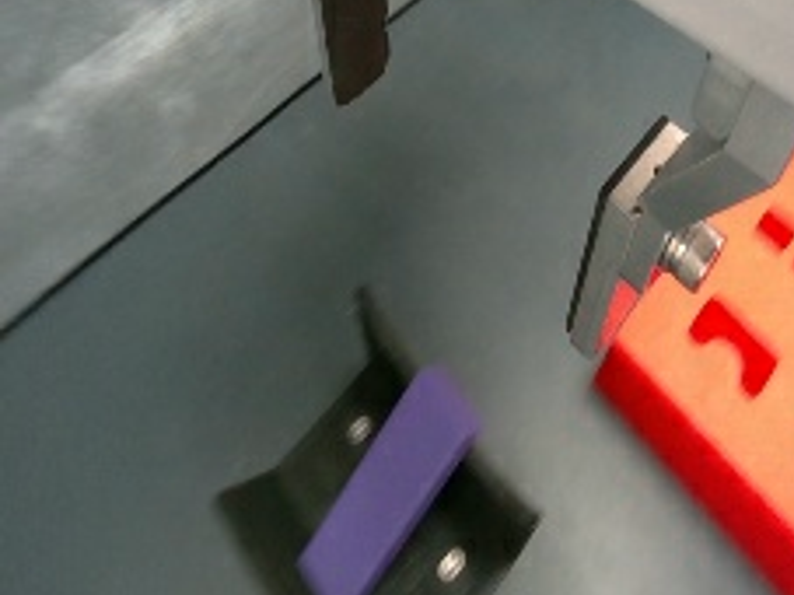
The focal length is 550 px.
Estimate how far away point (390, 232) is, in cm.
37.4
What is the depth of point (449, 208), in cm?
38.2
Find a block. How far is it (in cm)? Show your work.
Pixel: (431, 428)
Endpoints: (353, 476), (417, 518)
Span in the image = √((417 − 353)² + (518 − 476)²) = 77 px
True span ≈ 3.6 cm
Distance from the camera = focal length × true span / span in the image = 550 × 3.6 / 77 = 25.7 cm
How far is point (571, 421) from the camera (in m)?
0.326
